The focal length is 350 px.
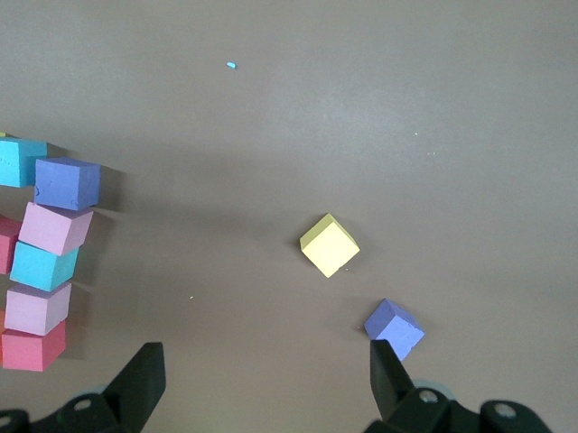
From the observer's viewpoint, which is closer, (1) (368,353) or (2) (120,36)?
(2) (120,36)

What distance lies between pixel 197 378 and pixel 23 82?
1.771 ft

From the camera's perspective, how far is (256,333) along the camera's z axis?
0.594m

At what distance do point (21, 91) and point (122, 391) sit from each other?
0.567 metres

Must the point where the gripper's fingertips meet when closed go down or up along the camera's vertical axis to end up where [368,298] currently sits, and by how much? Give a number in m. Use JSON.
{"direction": "down", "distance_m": 0.074}

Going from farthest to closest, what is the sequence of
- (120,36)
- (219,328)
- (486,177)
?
1. (219,328)
2. (486,177)
3. (120,36)

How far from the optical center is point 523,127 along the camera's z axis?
52.3 centimetres

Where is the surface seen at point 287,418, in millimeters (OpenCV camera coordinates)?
(-6, 366, 634)

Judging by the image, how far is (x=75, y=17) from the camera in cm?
48.1

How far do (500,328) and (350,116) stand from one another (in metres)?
0.446

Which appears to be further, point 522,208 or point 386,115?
point 522,208

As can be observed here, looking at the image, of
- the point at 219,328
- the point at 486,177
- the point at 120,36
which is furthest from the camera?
the point at 219,328

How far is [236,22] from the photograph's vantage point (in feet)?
1.590

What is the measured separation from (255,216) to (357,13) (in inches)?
12.82

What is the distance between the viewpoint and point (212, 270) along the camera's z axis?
567 mm

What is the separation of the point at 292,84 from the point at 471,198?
1.080ft

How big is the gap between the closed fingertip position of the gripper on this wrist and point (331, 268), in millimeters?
351

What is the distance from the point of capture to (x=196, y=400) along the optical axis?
0.624m

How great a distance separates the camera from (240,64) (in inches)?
19.57

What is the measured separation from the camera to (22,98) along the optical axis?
0.504m

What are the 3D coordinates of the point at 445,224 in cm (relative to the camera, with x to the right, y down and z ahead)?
(24.6, 1.0, 55.5)

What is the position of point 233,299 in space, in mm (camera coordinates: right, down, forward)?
(-95, 135, 579)

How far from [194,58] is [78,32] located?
0.540 ft

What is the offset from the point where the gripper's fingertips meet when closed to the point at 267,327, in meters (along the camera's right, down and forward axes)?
(-0.028, 0.127, 0.429)

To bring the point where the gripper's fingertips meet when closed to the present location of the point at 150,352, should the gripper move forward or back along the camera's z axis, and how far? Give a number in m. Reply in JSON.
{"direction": "back", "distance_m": 0.026}

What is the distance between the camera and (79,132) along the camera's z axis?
516mm

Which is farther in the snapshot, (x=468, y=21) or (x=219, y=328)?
(x=219, y=328)
